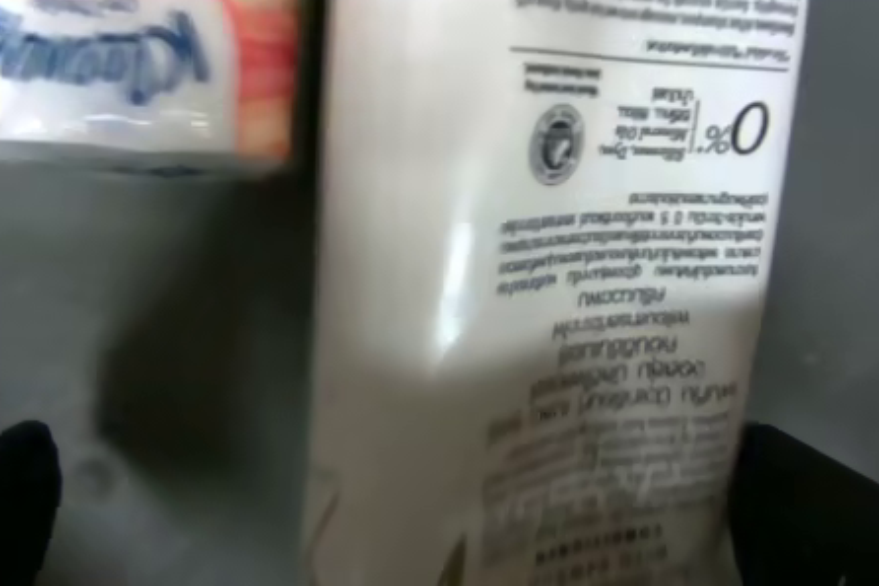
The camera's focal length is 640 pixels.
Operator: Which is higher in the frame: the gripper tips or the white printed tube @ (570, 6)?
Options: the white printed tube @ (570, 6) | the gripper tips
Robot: the white printed tube @ (570, 6)
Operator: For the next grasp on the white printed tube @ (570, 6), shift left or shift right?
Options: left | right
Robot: right
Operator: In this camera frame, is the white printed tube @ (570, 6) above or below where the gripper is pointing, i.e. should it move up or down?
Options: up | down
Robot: up
